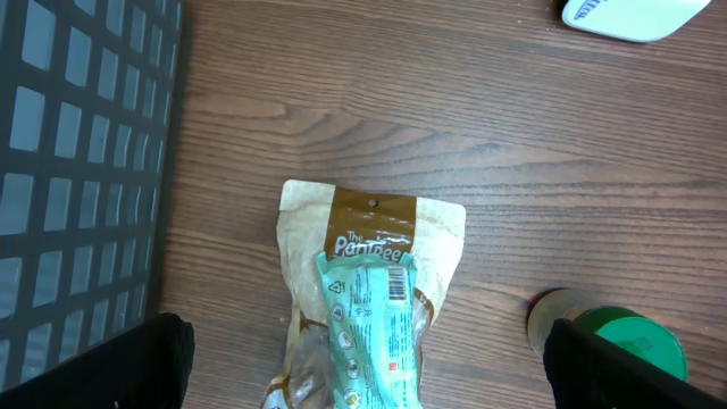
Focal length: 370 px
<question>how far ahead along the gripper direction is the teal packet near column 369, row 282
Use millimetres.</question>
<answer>~144 millimetres.</answer>
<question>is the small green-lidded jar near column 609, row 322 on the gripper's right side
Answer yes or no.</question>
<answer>Yes.</answer>
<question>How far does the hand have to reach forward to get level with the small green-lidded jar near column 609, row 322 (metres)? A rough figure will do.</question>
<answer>~0.10 metres.</answer>
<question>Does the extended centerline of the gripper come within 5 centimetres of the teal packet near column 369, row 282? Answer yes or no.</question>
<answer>No.</answer>
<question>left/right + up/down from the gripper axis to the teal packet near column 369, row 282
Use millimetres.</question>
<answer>4 millimetres right and 95 millimetres down.</answer>
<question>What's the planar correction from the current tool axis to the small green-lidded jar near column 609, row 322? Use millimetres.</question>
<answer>154 millimetres right and 94 millimetres down.</answer>
